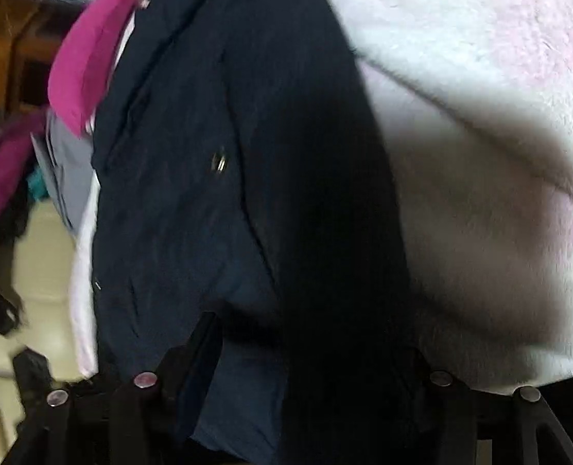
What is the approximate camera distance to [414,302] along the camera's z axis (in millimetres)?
110

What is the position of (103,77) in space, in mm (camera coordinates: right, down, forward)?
(-429, -361, 586)

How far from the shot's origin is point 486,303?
0.302ft

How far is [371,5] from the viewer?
13.5cm

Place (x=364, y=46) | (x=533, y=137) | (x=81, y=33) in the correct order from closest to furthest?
(x=533, y=137) < (x=364, y=46) < (x=81, y=33)

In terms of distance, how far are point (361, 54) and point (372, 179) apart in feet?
0.23

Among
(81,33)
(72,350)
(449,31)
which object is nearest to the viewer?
(449,31)

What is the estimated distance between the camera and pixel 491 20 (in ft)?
0.29

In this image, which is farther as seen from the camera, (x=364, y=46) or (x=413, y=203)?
(x=364, y=46)

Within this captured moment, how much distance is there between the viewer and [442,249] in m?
0.10

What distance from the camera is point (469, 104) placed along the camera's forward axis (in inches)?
3.92

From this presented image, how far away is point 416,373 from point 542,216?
0.219 feet

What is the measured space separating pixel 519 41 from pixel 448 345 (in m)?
0.12

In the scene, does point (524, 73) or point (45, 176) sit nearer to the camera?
point (524, 73)

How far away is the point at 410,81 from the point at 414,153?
34 mm

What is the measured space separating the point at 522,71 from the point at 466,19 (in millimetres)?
37

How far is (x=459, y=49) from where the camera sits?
102 mm

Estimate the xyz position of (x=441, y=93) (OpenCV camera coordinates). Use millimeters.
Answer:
(62, -56, 108)

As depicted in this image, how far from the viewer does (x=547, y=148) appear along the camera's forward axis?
3.10 inches

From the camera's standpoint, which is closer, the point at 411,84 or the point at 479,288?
the point at 479,288

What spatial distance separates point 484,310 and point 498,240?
25 millimetres

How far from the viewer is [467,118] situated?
10.0 cm

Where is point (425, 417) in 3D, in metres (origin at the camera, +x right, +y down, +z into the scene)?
(0.036, 0.049, 0.067)
